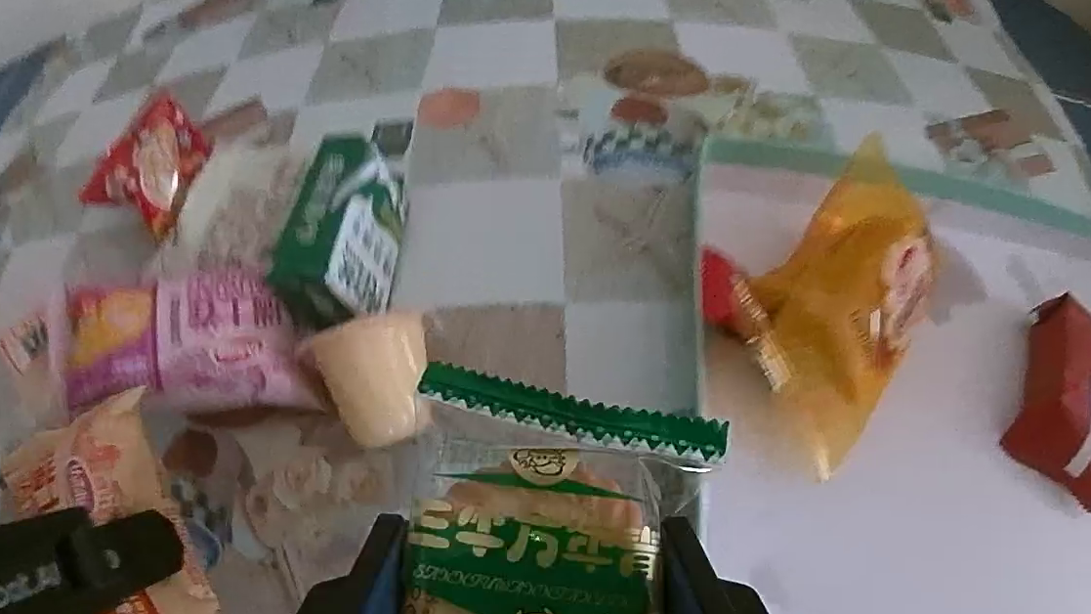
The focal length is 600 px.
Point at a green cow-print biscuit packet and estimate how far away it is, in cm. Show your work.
Position in the image: (544, 495)
Endpoints: (407, 549), (659, 592)
Span in pixels = sqrt((659 - 407)**2 + (592 - 549)**2) = 256 px
Physical span ~ 4.5 cm
Depth = focal length * physical span / span in pixels = 600 * 4.5 / 256 = 10.5 cm
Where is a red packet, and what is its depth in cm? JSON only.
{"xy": [148, 168], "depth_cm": 21.6}
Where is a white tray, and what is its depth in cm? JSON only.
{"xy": [935, 552], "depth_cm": 16.6}
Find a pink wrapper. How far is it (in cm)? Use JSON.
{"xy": [208, 340], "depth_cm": 17.4}
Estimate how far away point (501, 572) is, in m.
0.101
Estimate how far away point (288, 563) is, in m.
0.184
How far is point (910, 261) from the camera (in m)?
0.158
